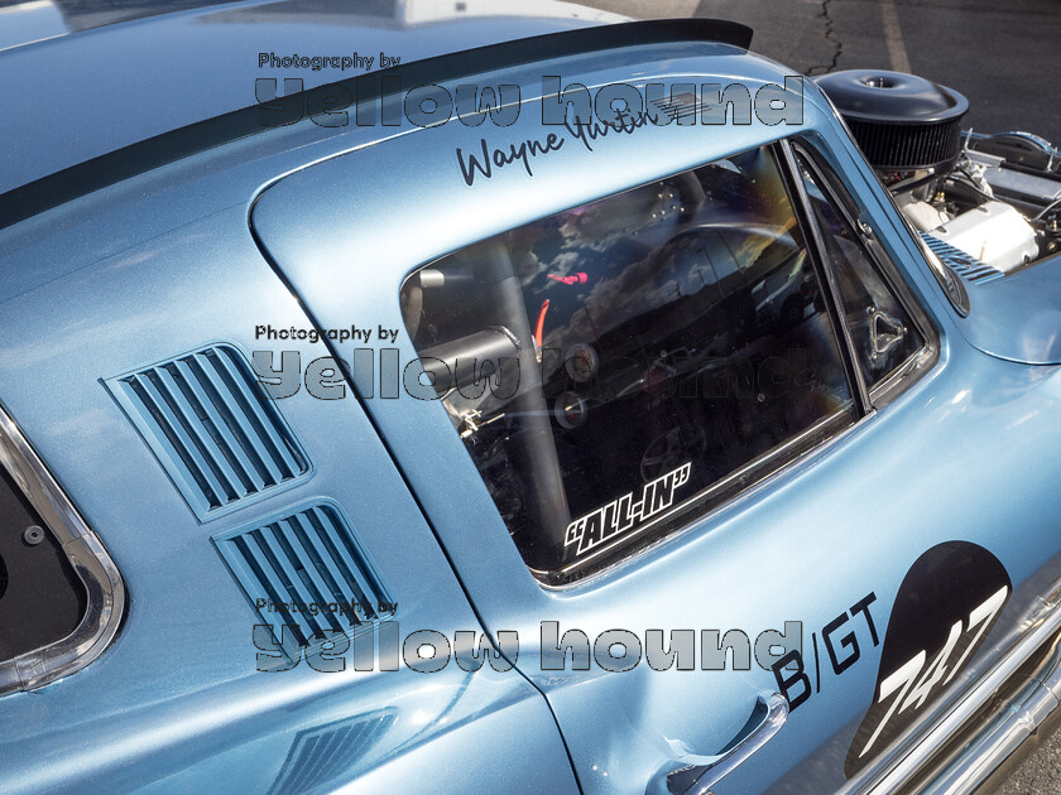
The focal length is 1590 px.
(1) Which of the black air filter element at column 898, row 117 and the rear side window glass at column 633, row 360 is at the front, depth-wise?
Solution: Closer: the rear side window glass
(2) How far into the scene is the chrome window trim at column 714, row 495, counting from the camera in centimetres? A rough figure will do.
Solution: About 224 centimeters.
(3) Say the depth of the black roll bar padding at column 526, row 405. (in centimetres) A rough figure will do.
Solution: Depth: 210 centimeters.
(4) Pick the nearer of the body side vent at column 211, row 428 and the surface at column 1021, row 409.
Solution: That's the body side vent at column 211, row 428.
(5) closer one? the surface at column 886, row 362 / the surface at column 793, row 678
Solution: The surface at column 793, row 678, by the look of it.
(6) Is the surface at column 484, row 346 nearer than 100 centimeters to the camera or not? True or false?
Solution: false
